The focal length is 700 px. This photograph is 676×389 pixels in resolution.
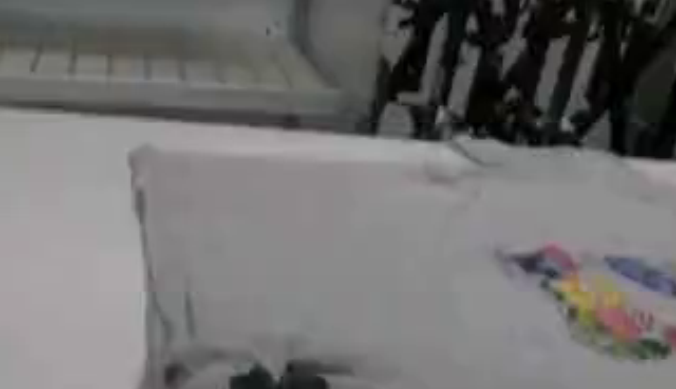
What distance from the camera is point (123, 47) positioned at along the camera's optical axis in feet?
3.968

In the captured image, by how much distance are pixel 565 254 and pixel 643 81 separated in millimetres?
1231

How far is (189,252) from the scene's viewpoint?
46.6cm

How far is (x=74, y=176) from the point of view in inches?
22.00

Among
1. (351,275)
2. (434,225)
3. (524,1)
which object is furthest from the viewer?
(524,1)

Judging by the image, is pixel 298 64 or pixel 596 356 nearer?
pixel 596 356

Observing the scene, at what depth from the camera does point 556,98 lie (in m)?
1.412

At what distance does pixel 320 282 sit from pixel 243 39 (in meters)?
0.990

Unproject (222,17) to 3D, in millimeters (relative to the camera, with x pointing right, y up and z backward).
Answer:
(-234, 355, -1396)

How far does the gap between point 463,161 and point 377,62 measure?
333mm

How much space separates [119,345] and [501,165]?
0.474 m

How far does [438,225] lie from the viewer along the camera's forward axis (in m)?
0.572

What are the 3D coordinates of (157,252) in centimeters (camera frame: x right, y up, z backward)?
(-12.2, -3.9, -45.8)

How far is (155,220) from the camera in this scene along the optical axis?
0.498 metres

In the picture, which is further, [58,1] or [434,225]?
[58,1]

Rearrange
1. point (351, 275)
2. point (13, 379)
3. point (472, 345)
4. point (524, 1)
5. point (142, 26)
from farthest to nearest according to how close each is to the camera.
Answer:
point (142, 26) → point (524, 1) → point (351, 275) → point (472, 345) → point (13, 379)

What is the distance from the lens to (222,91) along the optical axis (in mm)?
1070

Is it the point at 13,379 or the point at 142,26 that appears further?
the point at 142,26

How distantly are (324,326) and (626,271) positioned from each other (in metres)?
0.267

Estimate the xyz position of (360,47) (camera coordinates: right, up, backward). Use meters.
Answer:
(0.029, 0.223, -1.085)

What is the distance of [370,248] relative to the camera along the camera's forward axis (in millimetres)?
513

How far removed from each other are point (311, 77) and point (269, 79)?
0.255ft

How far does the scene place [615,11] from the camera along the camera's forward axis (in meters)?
1.394
